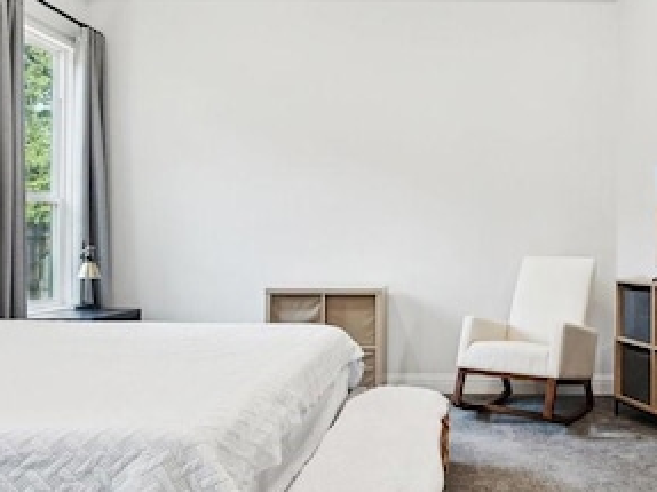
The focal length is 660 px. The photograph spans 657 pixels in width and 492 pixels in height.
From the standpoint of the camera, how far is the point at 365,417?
2.21 metres

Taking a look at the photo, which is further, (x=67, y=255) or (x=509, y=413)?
(x=67, y=255)

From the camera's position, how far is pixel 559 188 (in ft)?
13.8

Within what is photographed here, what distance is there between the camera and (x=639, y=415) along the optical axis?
354 cm

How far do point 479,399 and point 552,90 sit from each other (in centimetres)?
210

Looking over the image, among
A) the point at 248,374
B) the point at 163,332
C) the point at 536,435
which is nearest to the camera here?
the point at 248,374

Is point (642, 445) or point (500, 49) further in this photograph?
point (500, 49)

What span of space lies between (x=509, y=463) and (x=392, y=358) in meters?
1.58

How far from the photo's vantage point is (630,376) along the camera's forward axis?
344 centimetres

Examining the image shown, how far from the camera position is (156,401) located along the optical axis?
1550 millimetres

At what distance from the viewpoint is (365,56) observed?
4.44m

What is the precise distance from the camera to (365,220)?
14.6ft

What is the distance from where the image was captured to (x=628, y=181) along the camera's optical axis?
13.1 ft

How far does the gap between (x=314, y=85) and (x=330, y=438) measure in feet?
9.77

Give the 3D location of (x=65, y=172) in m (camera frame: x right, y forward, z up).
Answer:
(-1.62, 4.64, 0.48)

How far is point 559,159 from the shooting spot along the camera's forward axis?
13.8 ft

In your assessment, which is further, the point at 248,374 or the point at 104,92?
the point at 104,92

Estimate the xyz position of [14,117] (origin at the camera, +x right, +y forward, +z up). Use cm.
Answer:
(-156, 376, 67)

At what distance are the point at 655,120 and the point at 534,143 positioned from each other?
0.80m

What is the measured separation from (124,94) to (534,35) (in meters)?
2.77

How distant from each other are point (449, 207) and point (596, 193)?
3.25 ft

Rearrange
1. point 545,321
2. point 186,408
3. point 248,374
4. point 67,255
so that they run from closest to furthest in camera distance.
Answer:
point 186,408 → point 248,374 → point 545,321 → point 67,255

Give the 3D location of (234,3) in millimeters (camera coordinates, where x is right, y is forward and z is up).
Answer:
(-586, 4574, 1632)
